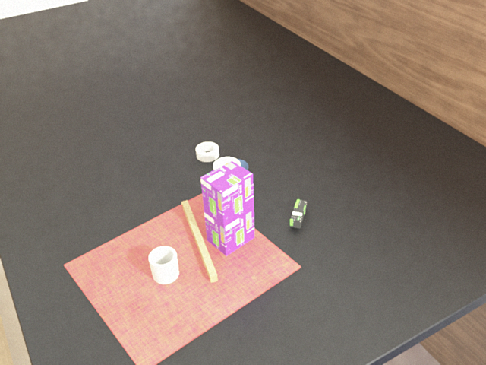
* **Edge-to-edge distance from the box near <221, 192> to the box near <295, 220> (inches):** 2.9
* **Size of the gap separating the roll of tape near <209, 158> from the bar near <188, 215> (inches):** 6.0
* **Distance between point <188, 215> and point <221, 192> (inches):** 7.1
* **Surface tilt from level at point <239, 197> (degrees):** 90
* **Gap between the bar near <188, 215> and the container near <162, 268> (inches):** 1.8
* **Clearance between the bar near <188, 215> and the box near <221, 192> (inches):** 0.4
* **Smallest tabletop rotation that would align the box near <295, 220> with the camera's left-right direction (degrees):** 73
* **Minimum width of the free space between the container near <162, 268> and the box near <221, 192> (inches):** 3.1
